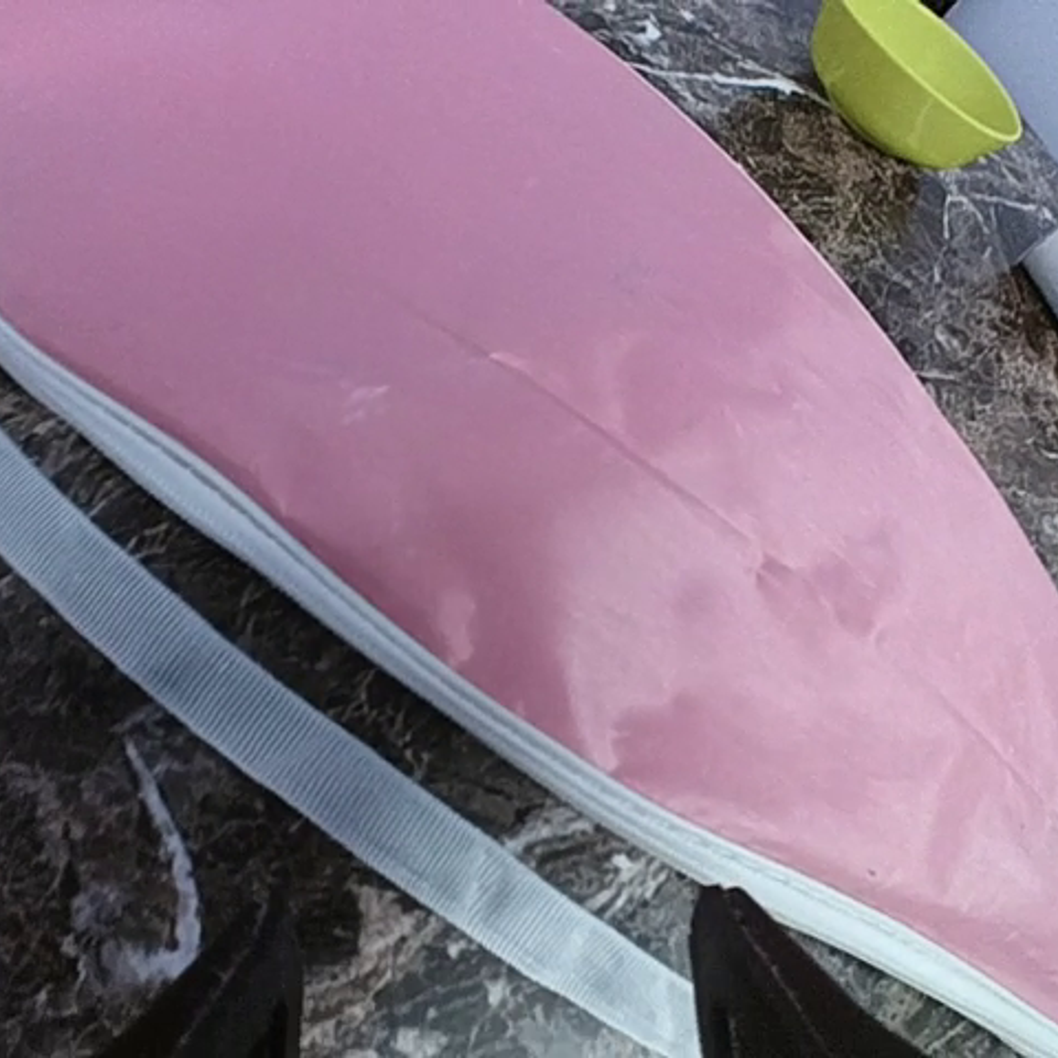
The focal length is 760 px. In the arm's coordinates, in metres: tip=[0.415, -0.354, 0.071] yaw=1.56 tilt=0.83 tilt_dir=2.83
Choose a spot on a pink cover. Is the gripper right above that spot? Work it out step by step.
Pink cover: at (400, 254)
Where the gripper would land: (421, 894)
Gap right in the image ≈ -0.010 m
Gap up in the image ≈ 0.137 m
Image right, in the arm's axes = (cos(yaw), sin(yaw)) = (cos(1.56), sin(1.56)) = (0.011, 1.000)
Image up, in the arm's axes = (-sin(yaw), cos(yaw)) = (-1.000, 0.011)
Move = gap right · image right + gap up · image up = -0.010 · (0.011, 1.000) + 0.137 · (-1.000, 0.011) = (-0.137, -0.008) m
Target = tip + move = (0.415, -0.354) + (-0.137, -0.008) = (0.278, -0.362) m
Length of the move = √((-0.137)² + (-0.008)²) = 0.137 m
Lined up (within 0.02 m)? 0.137 ≥ 0.02, so no
